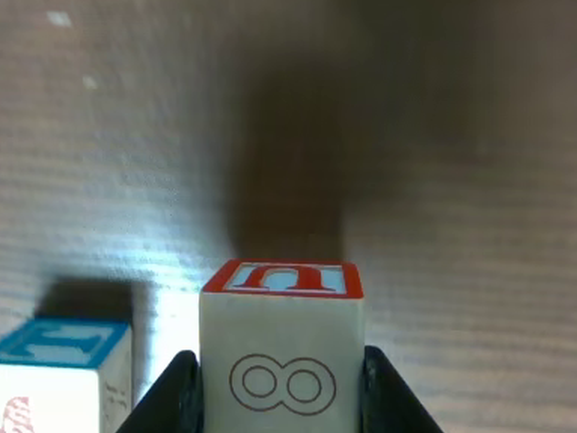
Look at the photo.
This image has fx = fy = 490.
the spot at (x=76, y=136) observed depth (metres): 0.130
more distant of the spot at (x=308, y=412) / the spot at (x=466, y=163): spot at (x=466, y=163)
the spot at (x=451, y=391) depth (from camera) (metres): 0.144
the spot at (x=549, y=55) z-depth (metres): 0.131
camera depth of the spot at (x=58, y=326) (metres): 0.132
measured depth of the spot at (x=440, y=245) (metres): 0.137
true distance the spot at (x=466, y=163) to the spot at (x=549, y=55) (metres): 0.035
